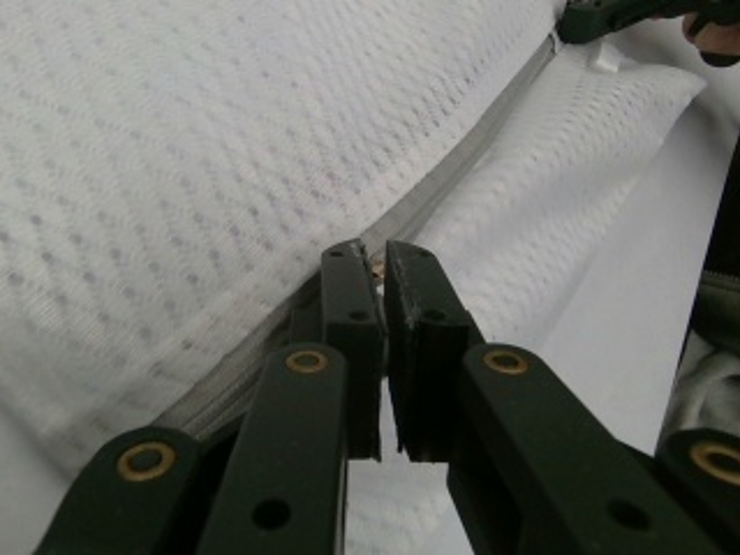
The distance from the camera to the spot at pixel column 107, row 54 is 11.6 centimetres.
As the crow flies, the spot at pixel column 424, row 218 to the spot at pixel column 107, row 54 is 9.6 centimetres.
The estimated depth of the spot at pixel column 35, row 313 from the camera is 8.1 centimetres.
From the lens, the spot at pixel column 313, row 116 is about 14.7 centimetres away.
